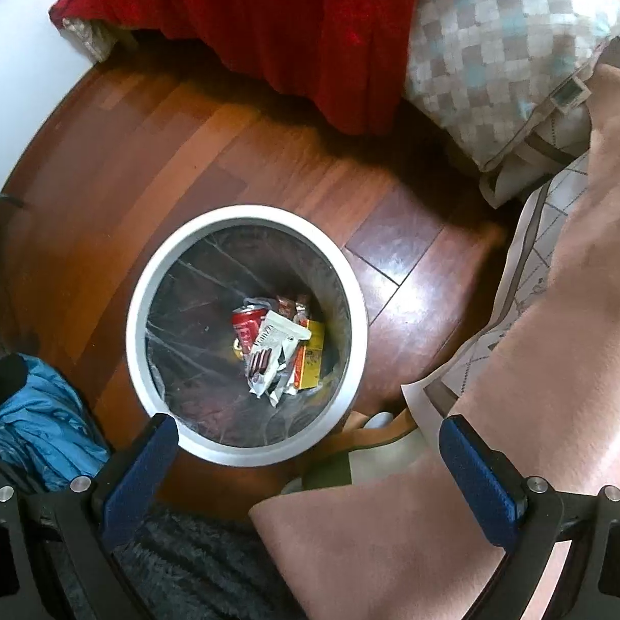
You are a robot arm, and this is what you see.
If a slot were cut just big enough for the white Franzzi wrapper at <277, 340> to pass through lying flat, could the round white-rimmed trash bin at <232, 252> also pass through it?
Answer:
no
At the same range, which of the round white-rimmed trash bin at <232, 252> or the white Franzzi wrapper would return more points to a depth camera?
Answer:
the round white-rimmed trash bin
